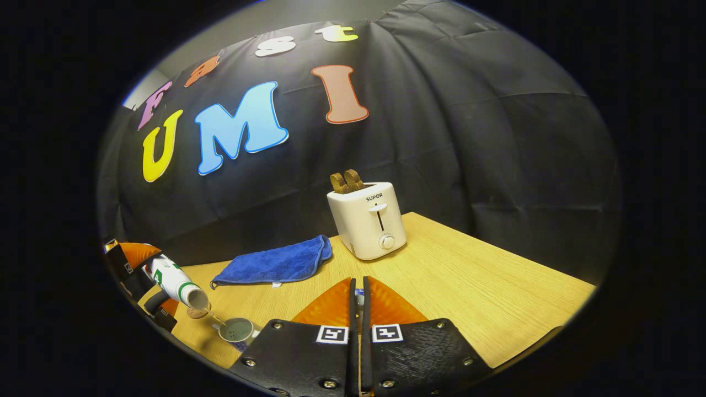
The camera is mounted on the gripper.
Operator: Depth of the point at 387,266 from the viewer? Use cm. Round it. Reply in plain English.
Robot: The point at 387,266 sits 32 centimetres from the camera.
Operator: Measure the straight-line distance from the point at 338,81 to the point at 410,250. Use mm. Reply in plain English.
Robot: Going straight from the point at 338,81 to the point at 410,250 covers 706 millimetres.
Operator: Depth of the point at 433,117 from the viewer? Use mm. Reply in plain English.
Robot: The estimated depth of the point at 433,117 from the camera is 492 millimetres.
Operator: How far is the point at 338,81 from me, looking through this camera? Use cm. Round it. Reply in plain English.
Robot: In camera coordinates, the point at 338,81 has a depth of 53 centimetres.
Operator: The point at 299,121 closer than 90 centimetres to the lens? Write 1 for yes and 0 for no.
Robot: 1
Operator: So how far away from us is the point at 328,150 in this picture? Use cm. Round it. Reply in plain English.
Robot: The point at 328,150 sits 57 centimetres from the camera.
